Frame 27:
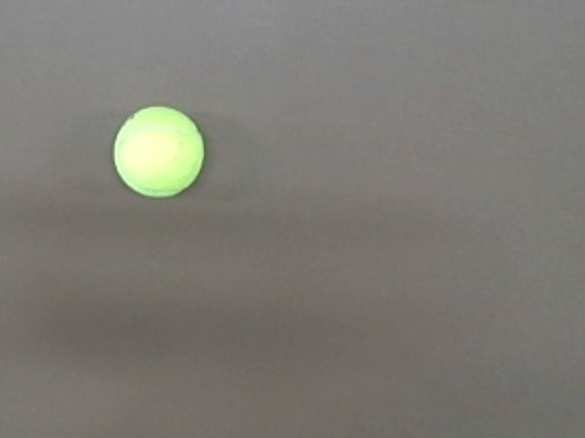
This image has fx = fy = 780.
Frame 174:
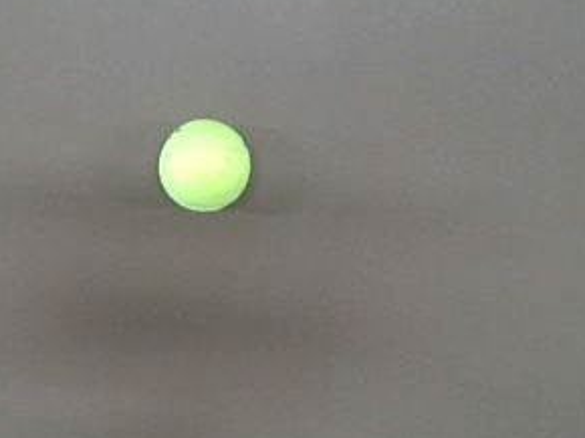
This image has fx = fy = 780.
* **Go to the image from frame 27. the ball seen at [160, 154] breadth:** 7 cm.
